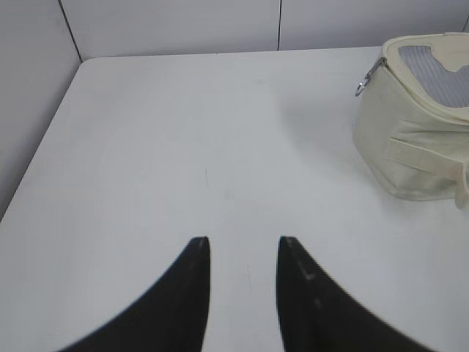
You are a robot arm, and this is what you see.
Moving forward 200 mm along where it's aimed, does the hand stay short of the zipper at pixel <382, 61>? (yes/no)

yes

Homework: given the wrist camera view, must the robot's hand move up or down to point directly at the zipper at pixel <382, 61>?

up

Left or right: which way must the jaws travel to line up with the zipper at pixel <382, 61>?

right

